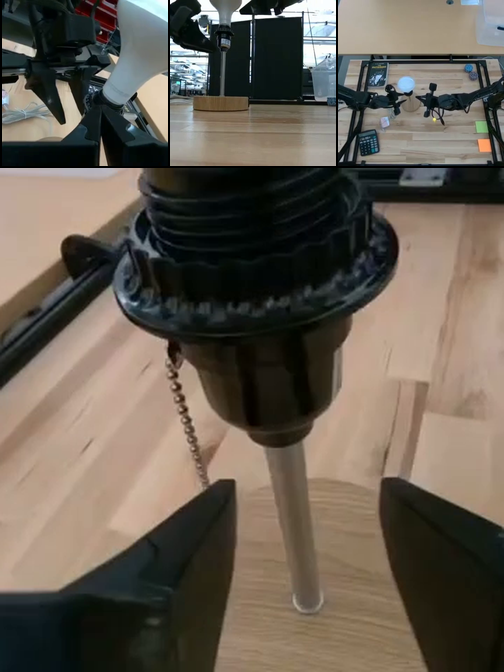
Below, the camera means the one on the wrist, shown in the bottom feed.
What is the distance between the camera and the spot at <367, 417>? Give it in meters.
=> About 0.340 meters.
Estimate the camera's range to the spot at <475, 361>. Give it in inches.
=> It's 14.5 inches away.
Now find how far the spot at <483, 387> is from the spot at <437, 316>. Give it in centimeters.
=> 10.1 centimeters or so.
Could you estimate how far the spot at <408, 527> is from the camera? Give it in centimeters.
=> It's about 8.5 centimeters away.
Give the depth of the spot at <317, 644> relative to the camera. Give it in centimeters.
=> Roughly 22.1 centimeters from the viewpoint.
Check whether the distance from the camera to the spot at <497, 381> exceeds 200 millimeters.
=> yes
